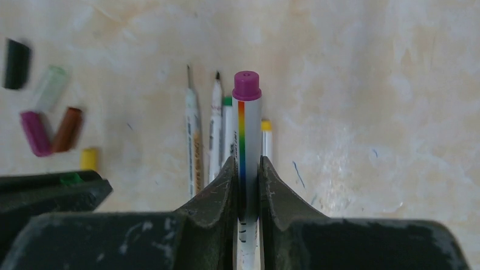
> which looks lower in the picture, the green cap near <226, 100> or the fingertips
the fingertips
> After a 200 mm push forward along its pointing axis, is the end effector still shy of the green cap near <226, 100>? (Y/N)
N
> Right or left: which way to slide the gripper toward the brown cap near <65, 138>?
left
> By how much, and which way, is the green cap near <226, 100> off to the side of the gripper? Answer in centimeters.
left 2.1 cm
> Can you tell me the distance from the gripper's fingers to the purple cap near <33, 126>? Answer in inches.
8.1 in
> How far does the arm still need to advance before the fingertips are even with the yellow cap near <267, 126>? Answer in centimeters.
5.8 cm
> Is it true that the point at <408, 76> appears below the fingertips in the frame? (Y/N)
N
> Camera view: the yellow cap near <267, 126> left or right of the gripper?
right
